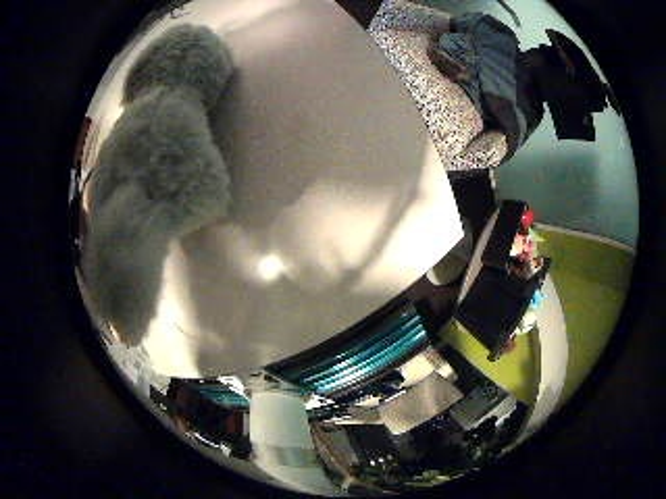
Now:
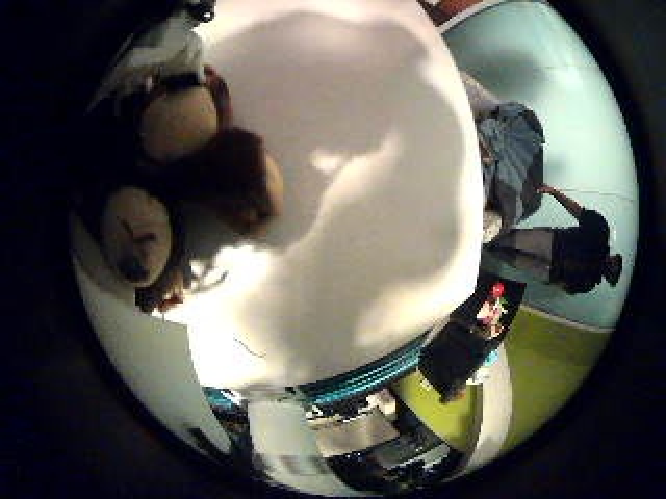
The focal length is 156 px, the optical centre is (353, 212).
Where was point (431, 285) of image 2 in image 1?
[331, 242]
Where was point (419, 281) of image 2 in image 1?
[295, 240]
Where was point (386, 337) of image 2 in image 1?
[294, 321]
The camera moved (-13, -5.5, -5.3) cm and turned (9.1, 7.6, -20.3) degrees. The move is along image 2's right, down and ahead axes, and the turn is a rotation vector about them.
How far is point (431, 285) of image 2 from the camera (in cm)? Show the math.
Same point in image 1: (331, 242)
Lens distortion: too large to triangulate
Depth by eye ≈ 15.7 cm
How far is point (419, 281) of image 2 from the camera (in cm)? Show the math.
Same point in image 1: (295, 240)
Lens distortion: too large to triangulate
Depth by eye ≈ 14.8 cm
